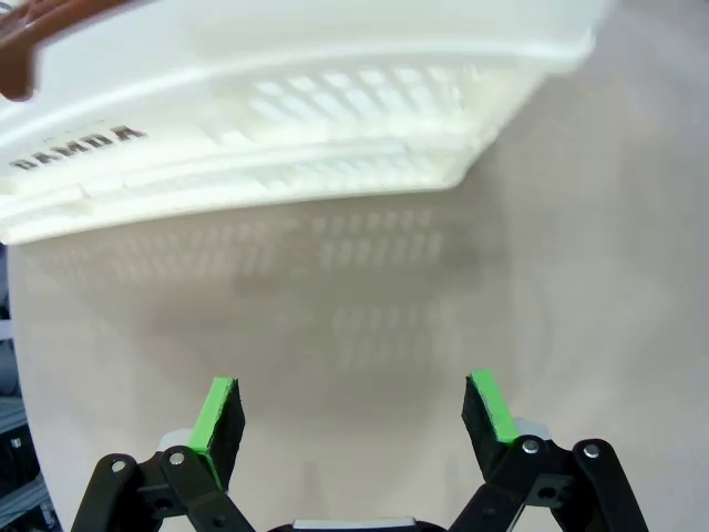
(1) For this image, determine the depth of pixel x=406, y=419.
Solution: 24.9 cm
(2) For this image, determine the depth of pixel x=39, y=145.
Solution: 11.7 cm
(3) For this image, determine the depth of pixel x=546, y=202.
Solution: 24.9 cm
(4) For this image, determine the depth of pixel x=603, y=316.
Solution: 24.6 cm
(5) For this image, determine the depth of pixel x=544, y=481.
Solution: 8.5 cm
